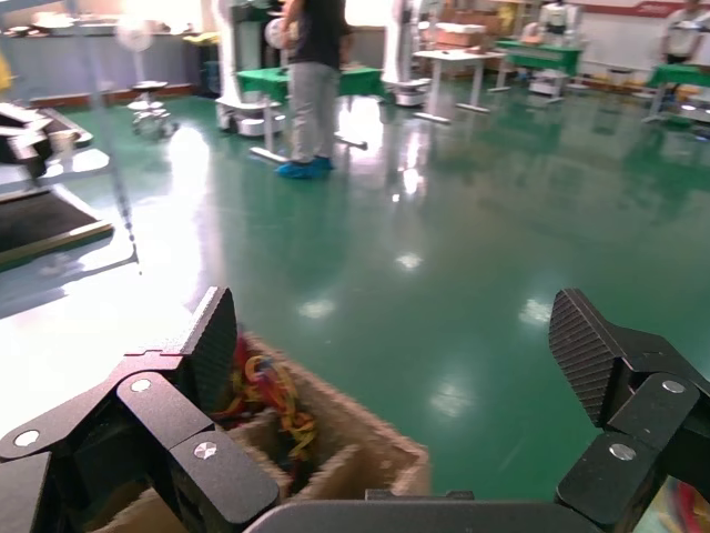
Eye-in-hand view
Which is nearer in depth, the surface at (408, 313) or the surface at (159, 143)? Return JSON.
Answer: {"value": "surface at (408, 313)"}
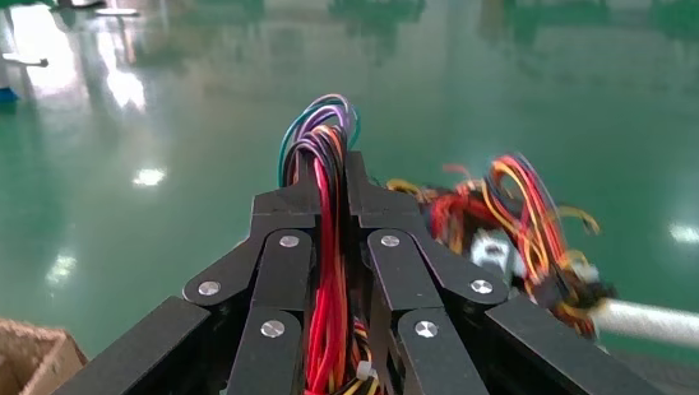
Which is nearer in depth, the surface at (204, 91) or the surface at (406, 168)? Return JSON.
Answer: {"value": "surface at (406, 168)"}
